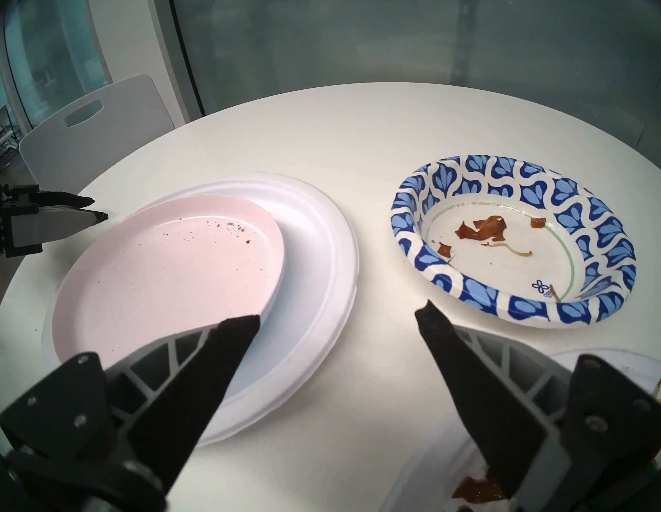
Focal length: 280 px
distance camera the point at (x=258, y=509)
Give it in cm.
about 12.0 cm
Need to know how much deeper the point at (x=142, y=69) is than the point at (x=311, y=464). Give it in cm.
about 76.8 cm
Given the point at (x=509, y=258) and the point at (x=432, y=147), return the one farther from the camera.
the point at (x=432, y=147)
What is the depth value of the point at (x=95, y=309)? Give it in cm.
about 20.1 cm
